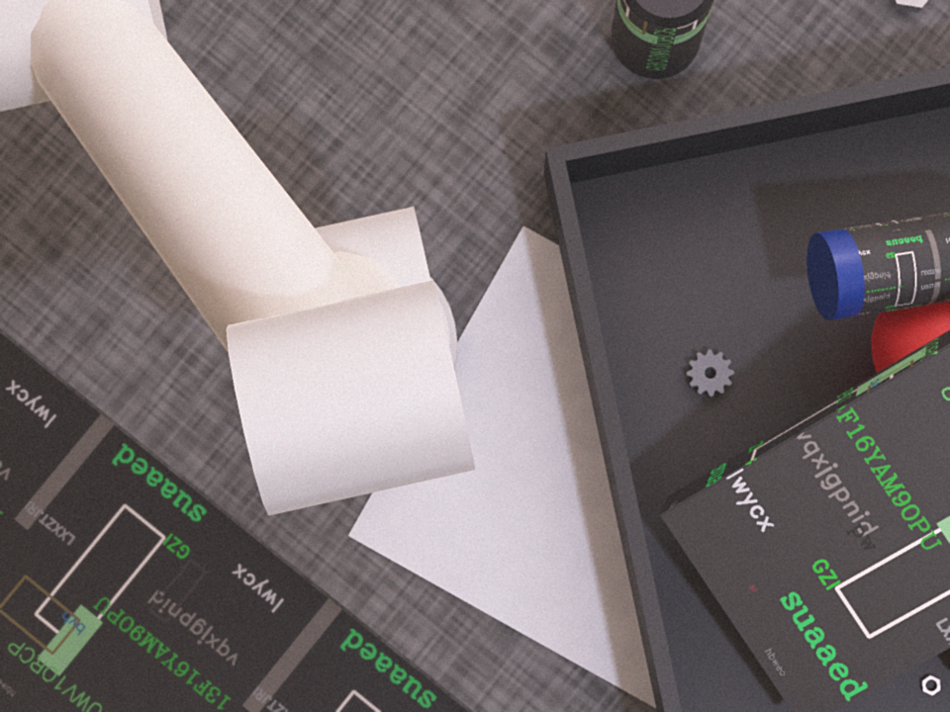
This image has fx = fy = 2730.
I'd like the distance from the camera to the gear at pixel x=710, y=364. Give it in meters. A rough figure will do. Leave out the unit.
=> 1.6
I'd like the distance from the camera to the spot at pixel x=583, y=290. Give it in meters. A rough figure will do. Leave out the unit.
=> 1.5
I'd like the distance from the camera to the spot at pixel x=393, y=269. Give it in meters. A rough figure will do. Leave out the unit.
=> 1.4
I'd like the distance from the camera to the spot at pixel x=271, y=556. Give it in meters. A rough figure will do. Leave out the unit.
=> 2.4
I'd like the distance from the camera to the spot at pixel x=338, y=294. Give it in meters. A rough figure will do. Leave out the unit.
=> 1.2
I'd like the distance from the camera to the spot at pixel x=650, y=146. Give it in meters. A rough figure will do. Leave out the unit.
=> 1.5
